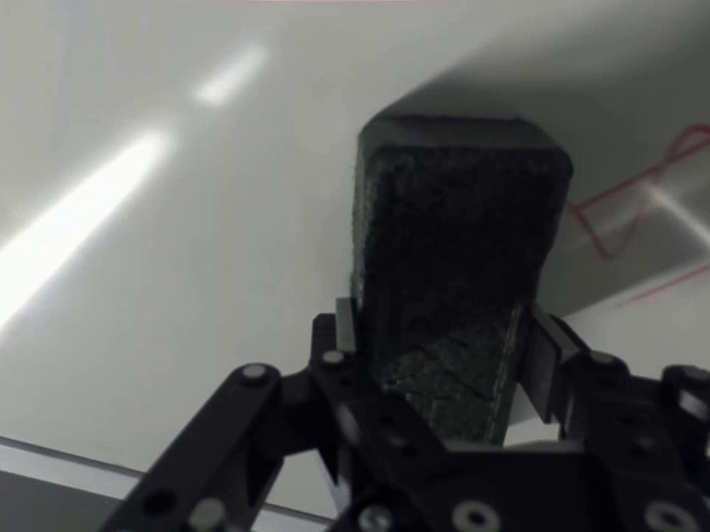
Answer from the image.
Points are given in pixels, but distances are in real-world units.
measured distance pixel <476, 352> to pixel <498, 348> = 0.6 centimeters.
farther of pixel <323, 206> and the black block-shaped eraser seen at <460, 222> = Pixel <323, 206>.
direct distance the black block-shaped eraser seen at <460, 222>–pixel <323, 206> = 5.6 centimeters.
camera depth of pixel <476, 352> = 14.9 centimeters.
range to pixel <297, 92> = 15.0 centimeters.
